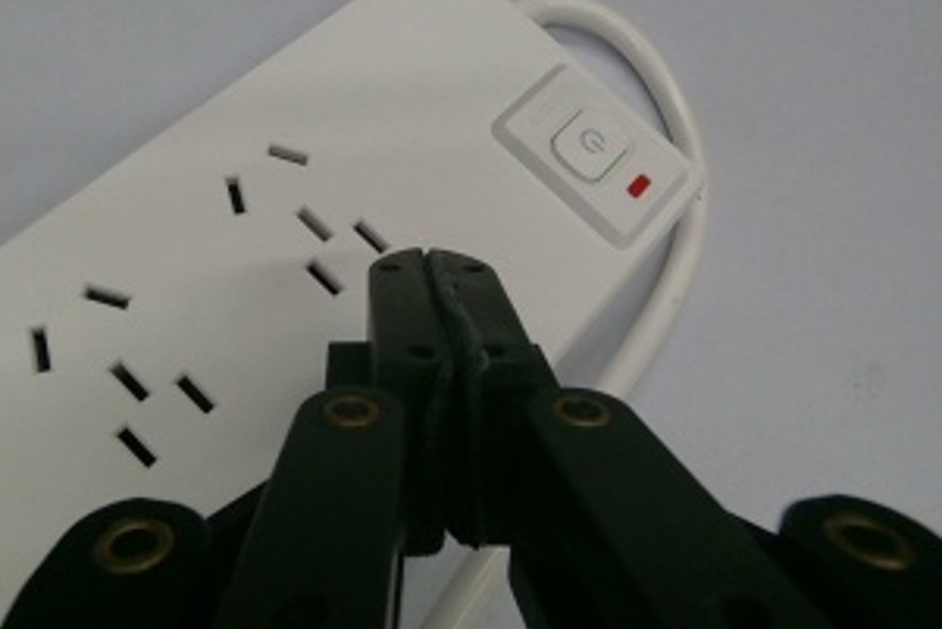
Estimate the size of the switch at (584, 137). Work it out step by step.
Actual size ~ 1.3 cm
Opposite edges: (569, 122), (611, 164)
Size in the image = sqrt((611 - 569)**2 + (164 - 122)**2) = 59 px
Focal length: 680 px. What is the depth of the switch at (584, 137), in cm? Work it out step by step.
Distance from the camera = focal length * actual size / size in the image = 680 * 1.3 / 59 = 15.0 cm
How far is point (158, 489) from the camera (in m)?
0.11
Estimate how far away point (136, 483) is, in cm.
11.0
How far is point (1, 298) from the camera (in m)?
0.12
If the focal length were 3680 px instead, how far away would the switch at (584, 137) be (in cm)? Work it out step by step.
Distance from the camera = focal length * actual size / size in the image = 3680 * 1.3 / 59 = 81.1 cm
